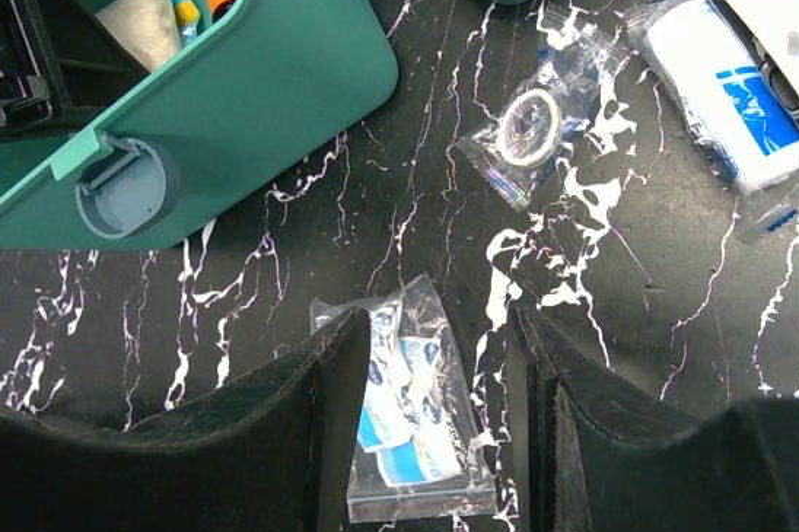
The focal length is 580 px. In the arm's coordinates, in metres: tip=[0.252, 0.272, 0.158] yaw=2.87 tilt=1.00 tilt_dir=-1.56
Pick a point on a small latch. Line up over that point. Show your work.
Small latch: at (124, 185)
Where the gripper would land: (559, 303)
Offset right in the image ≈ -0.156 m
Offset up in the image ≈ 0.051 m
Image right, in the arm's axes = (cos(yaw), sin(yaw)) = (cos(2.87), sin(2.87)) = (-0.963, 0.268)
Image up, in the arm's axes = (-sin(yaw), cos(yaw)) = (-0.268, -0.963)
Move = offset right × image right + offset up × image up = -0.156 × (-0.963, 0.268) + 0.051 × (-0.268, -0.963) = (0.137, -0.091) m
Goal = tip + move = (0.252, 0.272) + (0.137, -0.091) = (0.389, 0.181) m
Length of the move = √(0.137² + (-0.091)²) = 0.164 m
Lined up already (within 0.02 m)? 0.164 ≥ 0.02, so no
